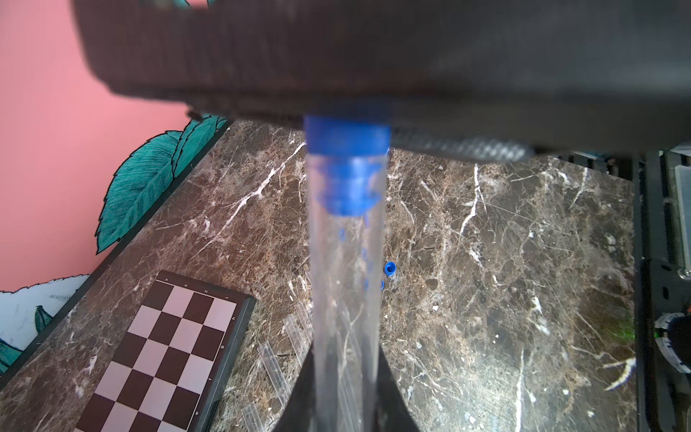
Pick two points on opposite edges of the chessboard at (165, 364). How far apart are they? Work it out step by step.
True size ≈ 14.5 cm
Opposite edges: (118, 346), (223, 387)
Size in the image = √((223 − 118)² + (387 − 346)²) = 113 px
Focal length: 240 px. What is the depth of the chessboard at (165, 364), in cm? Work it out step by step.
Depth = focal length × true size / size in the image = 240 × 14.5 / 113 = 30.8 cm
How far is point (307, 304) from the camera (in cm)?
34.4
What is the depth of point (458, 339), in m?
0.315
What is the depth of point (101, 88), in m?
0.344
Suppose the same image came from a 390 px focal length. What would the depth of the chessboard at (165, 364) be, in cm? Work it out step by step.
Depth = focal length × true size / size in the image = 390 × 14.5 / 113 = 50.0 cm
